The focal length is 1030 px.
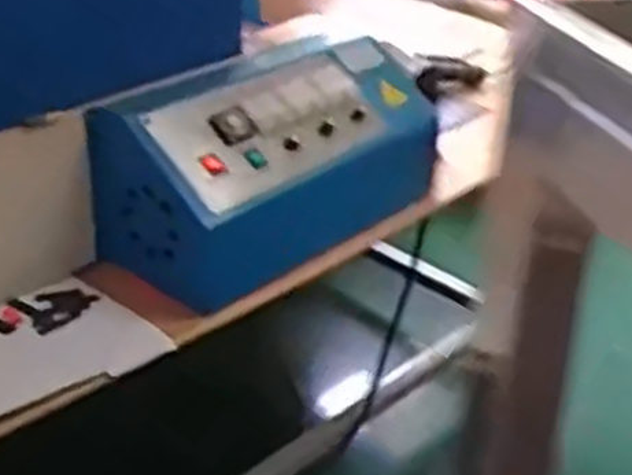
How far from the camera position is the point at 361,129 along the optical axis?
146.6cm

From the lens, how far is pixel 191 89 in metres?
1.37

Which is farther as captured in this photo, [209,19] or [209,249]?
[209,19]

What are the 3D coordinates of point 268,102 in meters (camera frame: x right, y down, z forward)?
(-0.066, -0.186, 1.414)

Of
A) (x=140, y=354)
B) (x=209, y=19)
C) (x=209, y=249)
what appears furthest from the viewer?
(x=209, y=19)

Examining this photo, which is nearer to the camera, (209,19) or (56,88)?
(56,88)

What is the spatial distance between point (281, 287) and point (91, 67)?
1.376ft

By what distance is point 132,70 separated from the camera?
1.53 metres

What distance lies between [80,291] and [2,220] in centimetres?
13.7

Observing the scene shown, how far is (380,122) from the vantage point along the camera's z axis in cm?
149.2

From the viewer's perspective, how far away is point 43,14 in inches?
51.23

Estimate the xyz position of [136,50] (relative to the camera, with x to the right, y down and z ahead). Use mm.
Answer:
(-262, -274, 1504)

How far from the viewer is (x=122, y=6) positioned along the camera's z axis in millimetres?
1415

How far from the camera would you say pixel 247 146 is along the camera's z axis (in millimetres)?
1350

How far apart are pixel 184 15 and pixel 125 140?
0.31 m

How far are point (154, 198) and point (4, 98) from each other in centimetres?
23.4

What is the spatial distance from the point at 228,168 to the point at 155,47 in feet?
1.07

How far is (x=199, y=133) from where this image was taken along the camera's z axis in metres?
1.32

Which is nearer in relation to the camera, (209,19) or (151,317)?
(151,317)

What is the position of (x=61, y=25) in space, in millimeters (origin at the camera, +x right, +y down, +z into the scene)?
(-332, -276, 1342)

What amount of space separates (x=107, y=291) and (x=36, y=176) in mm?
196

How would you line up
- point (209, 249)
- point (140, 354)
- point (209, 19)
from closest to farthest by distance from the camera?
point (140, 354) → point (209, 249) → point (209, 19)

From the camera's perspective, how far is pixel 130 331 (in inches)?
49.55
